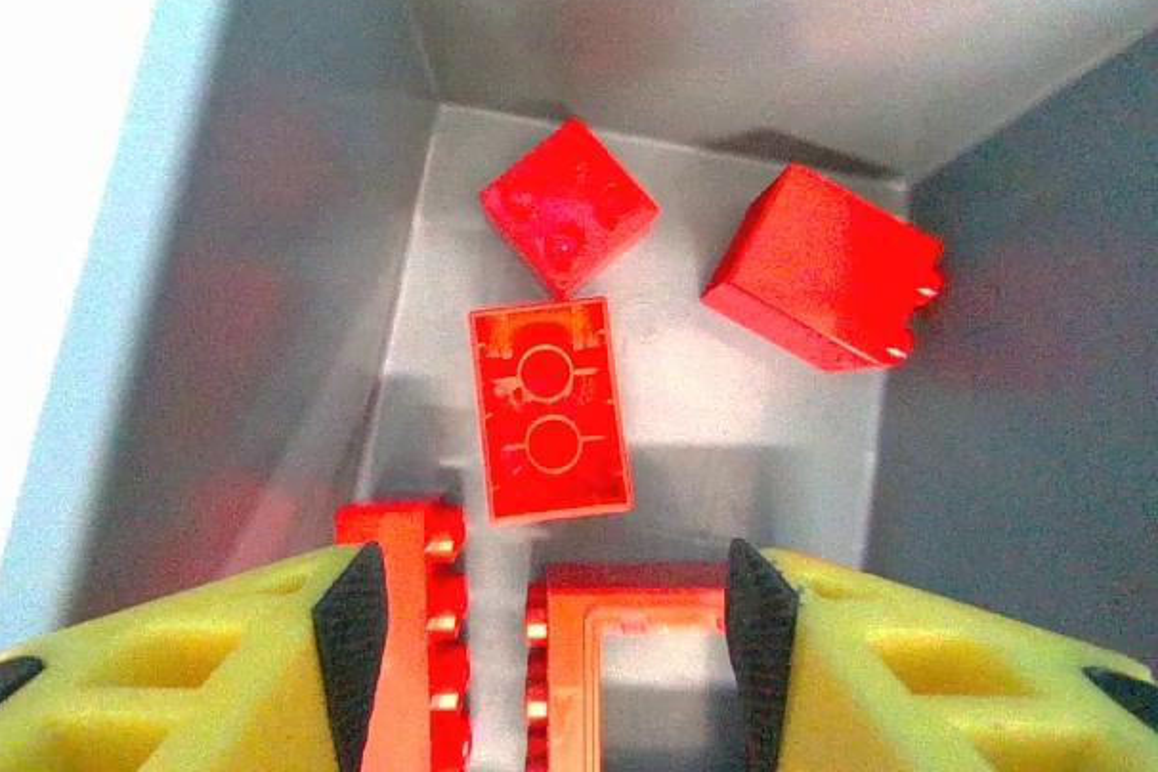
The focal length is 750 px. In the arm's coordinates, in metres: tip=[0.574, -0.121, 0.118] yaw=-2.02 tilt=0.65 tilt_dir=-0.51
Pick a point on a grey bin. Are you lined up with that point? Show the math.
Grey bin: at (887, 25)
Where the gripper would land, going straight down: (545, 523)
Error right in the image ≈ 0.061 m
Error up in the image ≈ 0.090 m
Image right, in the arm's axes = (cos(yaw), sin(yaw)) = (cos(-2.02), sin(-2.02)) = (-0.434, -0.901)
Image up, in the arm's axes = (-sin(yaw), cos(yaw)) = (0.901, -0.434)
Move = error right × image right + error up × image up = 0.061 × (-0.434, -0.901) + 0.090 × (0.901, -0.434) = (0.055, -0.094) m
Goal = tip + move = (0.574, -0.121) + (0.055, -0.094) = (0.629, -0.215) m
Length of the move = √(0.055² + (-0.094)²) = 0.109 m
Lined up (within 0.02 m)? 0.109 ≥ 0.02, so no
